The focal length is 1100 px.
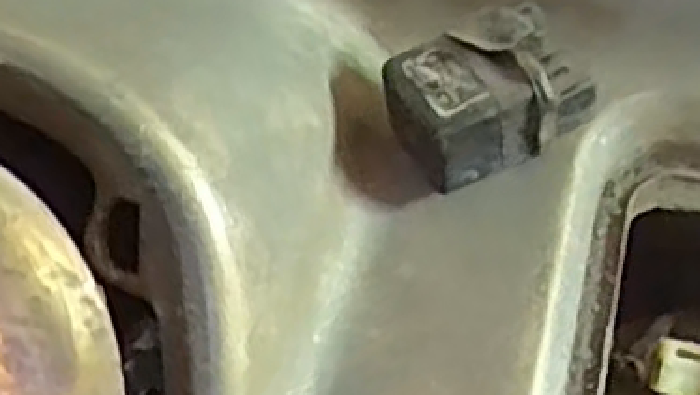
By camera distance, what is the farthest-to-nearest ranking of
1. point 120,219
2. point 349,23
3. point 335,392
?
point 349,23 → point 335,392 → point 120,219

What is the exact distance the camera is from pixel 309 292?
30.5cm

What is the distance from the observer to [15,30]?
0.874ft

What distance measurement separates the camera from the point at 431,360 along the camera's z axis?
11.89 inches

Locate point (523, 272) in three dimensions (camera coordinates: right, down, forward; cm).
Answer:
(5.0, 2.2, 31.6)

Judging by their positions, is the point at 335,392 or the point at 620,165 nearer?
the point at 335,392

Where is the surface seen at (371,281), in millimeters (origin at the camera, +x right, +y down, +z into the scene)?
(6, 24, 318)

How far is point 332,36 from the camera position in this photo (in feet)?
1.158

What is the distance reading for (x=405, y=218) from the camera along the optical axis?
33.0 centimetres

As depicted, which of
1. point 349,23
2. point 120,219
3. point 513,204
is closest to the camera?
point 120,219

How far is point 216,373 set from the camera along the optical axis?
26.8 centimetres

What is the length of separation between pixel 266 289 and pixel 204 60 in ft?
0.202

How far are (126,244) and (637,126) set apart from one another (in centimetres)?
16.8

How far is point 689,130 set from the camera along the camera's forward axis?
0.347 m

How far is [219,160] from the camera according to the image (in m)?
0.269

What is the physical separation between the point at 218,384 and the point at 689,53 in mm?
189

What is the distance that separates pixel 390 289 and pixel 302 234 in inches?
1.28

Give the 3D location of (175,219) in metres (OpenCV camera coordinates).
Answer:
(-0.041, 0.005, 0.261)

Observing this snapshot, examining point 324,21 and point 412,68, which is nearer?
point 412,68

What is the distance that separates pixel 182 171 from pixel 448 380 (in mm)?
94

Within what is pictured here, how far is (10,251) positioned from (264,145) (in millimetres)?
82

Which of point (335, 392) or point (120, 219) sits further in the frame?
point (335, 392)

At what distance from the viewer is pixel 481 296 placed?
31.3cm
